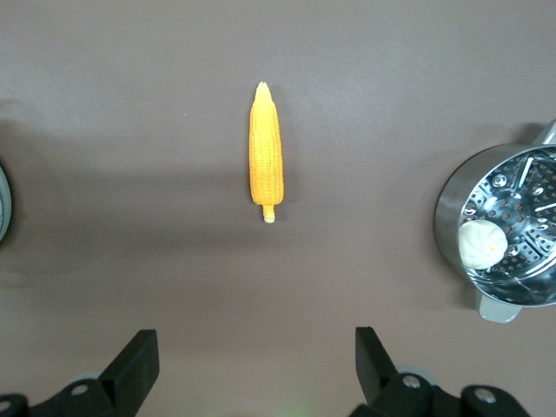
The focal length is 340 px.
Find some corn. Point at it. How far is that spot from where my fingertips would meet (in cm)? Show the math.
Where the fingertips would meet: at (257, 332), depth ≈ 16.4 cm
Corn: at (268, 155), depth ≈ 48.6 cm
Ahead = object depth - fingertip depth = 48.6 - 16.4 = 32.2 cm
Right of the fingertips ≈ -0.7 cm
Down from the fingertips ≈ -13.8 cm
Straight-line distance = sqrt(ahead^2 + right^2 + down^2) = sqrt(32.2^2 + (-0.7)^2 + (-13.8)^2) = 35.0 cm
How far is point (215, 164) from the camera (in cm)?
53.5
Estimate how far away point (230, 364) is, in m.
0.616
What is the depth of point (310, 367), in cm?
61.3
